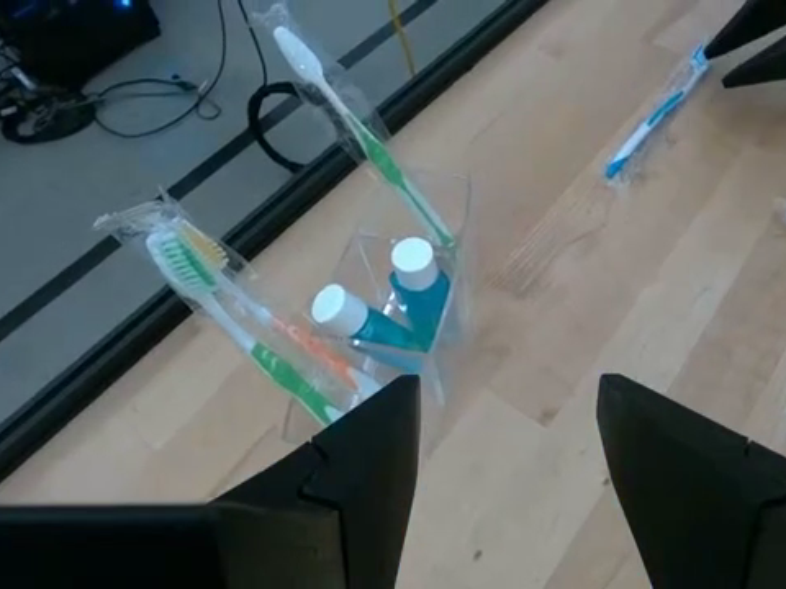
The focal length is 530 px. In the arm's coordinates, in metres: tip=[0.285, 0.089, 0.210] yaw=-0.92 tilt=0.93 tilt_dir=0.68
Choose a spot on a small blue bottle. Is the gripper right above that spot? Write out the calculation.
Small blue bottle: pixel (418, 280)
Going straight down, the gripper lands at: (491, 549)
Error right in the picture ≈ -0.035 m
Error up in the picture ≈ 0.119 m
Picture right, in the arm's axes = (cos(yaw), sin(yaw)) = (cos(-0.92), sin(-0.92)) = (0.606, -0.796)
Picture up, in the arm's axes = (-sin(yaw), cos(yaw)) = (0.796, 0.606)
Move = error right · picture right + error up · picture up = -0.035 · (0.606, -0.796) + 0.119 · (0.796, 0.606) = (0.074, 0.100) m
Goal = tip + move = (0.285, 0.089) + (0.074, 0.100) = (0.359, 0.189) m
Distance to move = √(0.074² + 0.100²) = 0.124 m
Lined up (within 0.02 m)? 0.124 ≥ 0.02, so no
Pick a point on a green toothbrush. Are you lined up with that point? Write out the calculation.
Green toothbrush: pixel (189, 277)
Going straight down, the gripper lands at: (491, 549)
Error right in the picture ≈ -0.110 m
Error up in the picture ≈ 0.069 m
Picture right, in the arm's axes = (cos(yaw), sin(yaw)) = (cos(-0.92), sin(-0.92)) = (0.606, -0.796)
Picture up, in the arm's axes = (-sin(yaw), cos(yaw)) = (0.796, 0.606)
Move = error right · picture right + error up · picture up = -0.110 · (0.606, -0.796) + 0.069 · (0.796, 0.606) = (-0.012, 0.129) m
Goal = tip + move = (0.285, 0.089) + (-0.012, 0.129) = (0.273, 0.218) m
Distance to move = √((-0.012)² + 0.129²) = 0.130 m
Lined up (within 0.02 m)? 0.130 ≥ 0.02, so no
